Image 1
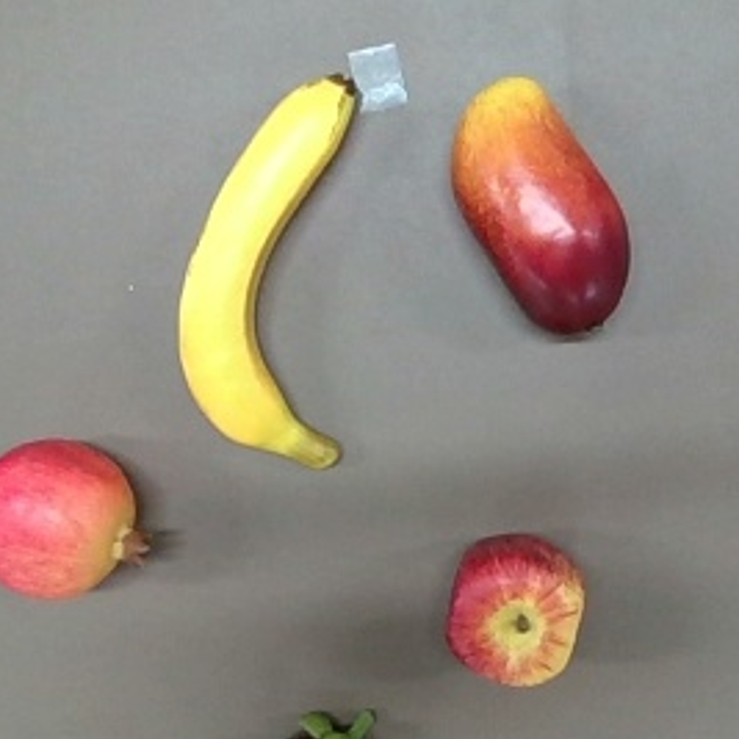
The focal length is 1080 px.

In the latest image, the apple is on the right.
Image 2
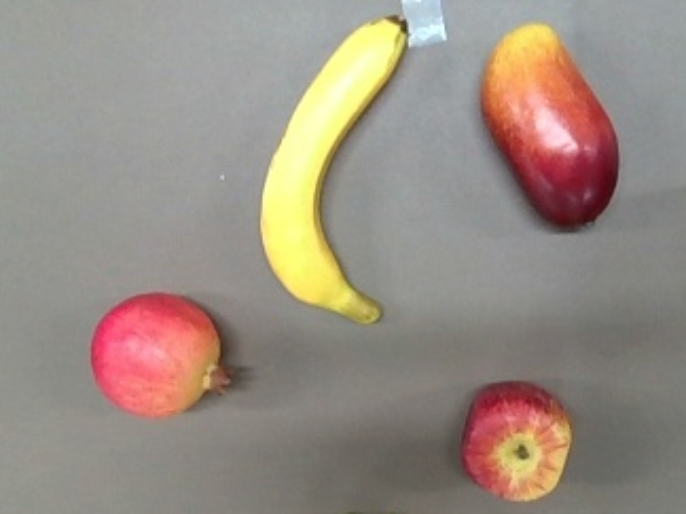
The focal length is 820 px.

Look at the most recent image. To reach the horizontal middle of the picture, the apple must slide left.
